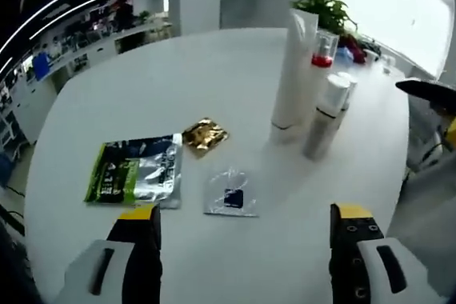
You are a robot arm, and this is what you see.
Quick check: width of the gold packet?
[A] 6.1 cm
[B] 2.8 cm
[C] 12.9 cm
A
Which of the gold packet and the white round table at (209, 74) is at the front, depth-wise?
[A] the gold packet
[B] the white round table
A
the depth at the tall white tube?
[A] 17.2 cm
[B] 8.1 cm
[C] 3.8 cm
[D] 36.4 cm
A
